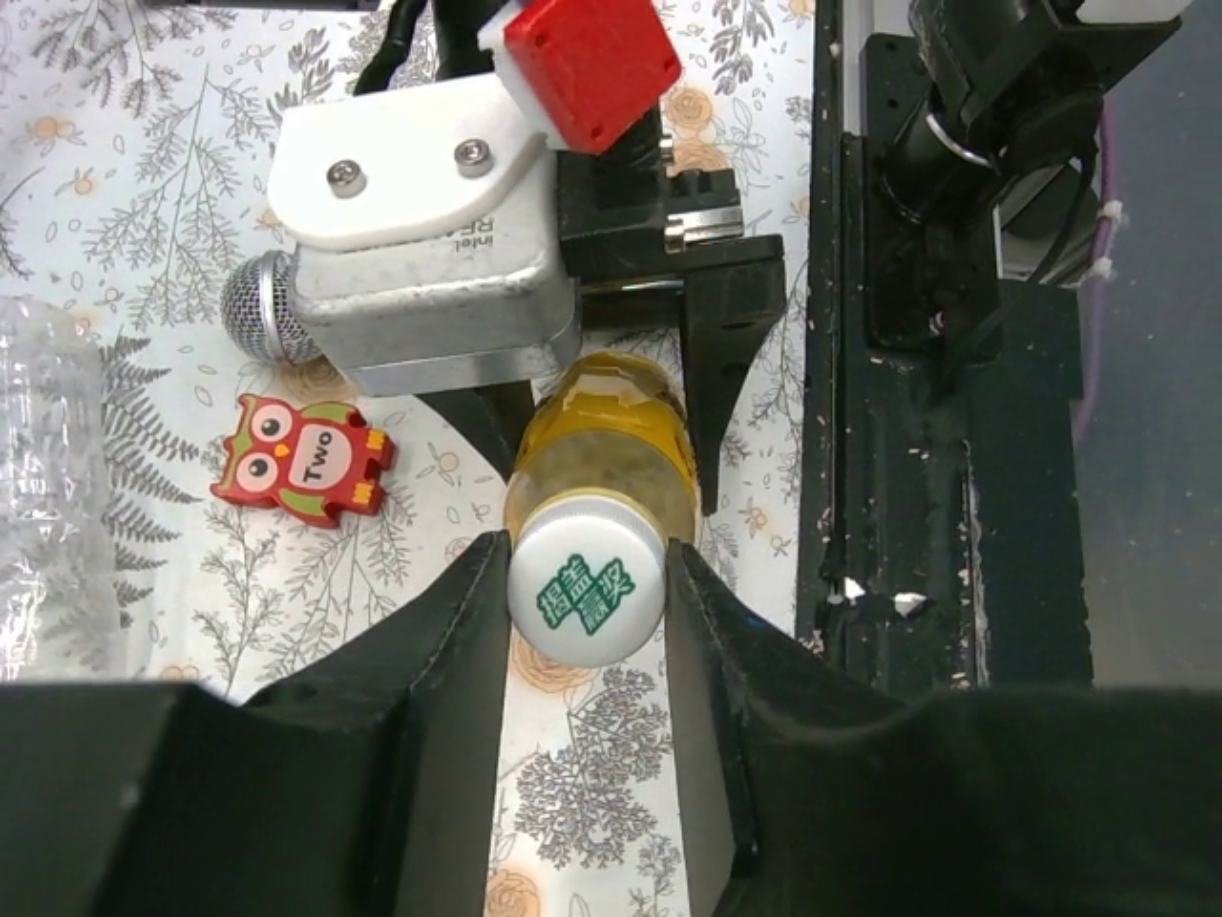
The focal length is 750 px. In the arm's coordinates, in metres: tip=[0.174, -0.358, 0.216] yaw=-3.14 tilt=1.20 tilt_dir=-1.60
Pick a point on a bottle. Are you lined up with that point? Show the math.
Bottle: pixel (604, 491)
Going straight down, the gripper lands at: (589, 556)
Error right in the picture ≈ 0.002 m
Error up in the picture ≈ 0.010 m
Picture right, in the arm's axes = (cos(yaw), sin(yaw)) = (cos(-3.14), sin(-3.14)) = (-1.000, -0.002)
Picture up, in the arm's axes = (-sin(yaw), cos(yaw)) = (0.002, -1.000)
Move = error right × picture right + error up × picture up = 0.002 × (-1.000, -0.002) + 0.010 × (0.002, -1.000) = (-0.002, -0.010) m
Target = tip + move = (0.174, -0.358) + (-0.002, -0.010) = (0.172, -0.368) m
Distance to move = √((-0.002)² + (-0.010)²) = 0.010 m
Lined up (within 0.02 m)? 0.010 < 0.02, so yes
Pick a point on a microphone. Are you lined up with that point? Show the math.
Microphone: pixel (260, 323)
Going straight down, the gripper lands at: (589, 556)
Error right in the picture ≈ -0.133 m
Error up in the picture ≈ 0.126 m
Picture right, in the arm's axes = (cos(yaw), sin(yaw)) = (cos(-3.14), sin(-3.14)) = (-1.000, -0.002)
Picture up, in the arm's axes = (-sin(yaw), cos(yaw)) = (0.002, -1.000)
Move = error right × picture right + error up × picture up = -0.133 × (-1.000, -0.002) + 0.126 × (0.002, -1.000) = (0.133, -0.126) m
Target = tip + move = (0.174, -0.358) + (0.133, -0.126) = (0.307, -0.484) m
Distance to move = √(0.133² + (-0.126)²) = 0.183 m
Lined up (within 0.02 m)? 0.183 ≥ 0.02, so no
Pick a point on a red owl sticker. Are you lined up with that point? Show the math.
Red owl sticker: pixel (312, 463)
Going straight down, the gripper lands at: (589, 556)
Error right in the picture ≈ -0.112 m
Error up in the picture ≈ 0.073 m
Picture right, in the arm's axes = (cos(yaw), sin(yaw)) = (cos(-3.14), sin(-3.14)) = (-1.000, -0.002)
Picture up, in the arm's axes = (-sin(yaw), cos(yaw)) = (0.002, -1.000)
Move = error right × picture right + error up × picture up = -0.112 × (-1.000, -0.002) + 0.073 × (0.002, -1.000) = (0.112, -0.073) m
Target = tip + move = (0.174, -0.358) + (0.112, -0.073) = (0.286, -0.431) m
Distance to move = √(0.112² + (-0.073)²) = 0.134 m
Lined up (within 0.02 m)? 0.134 ≥ 0.02, so no
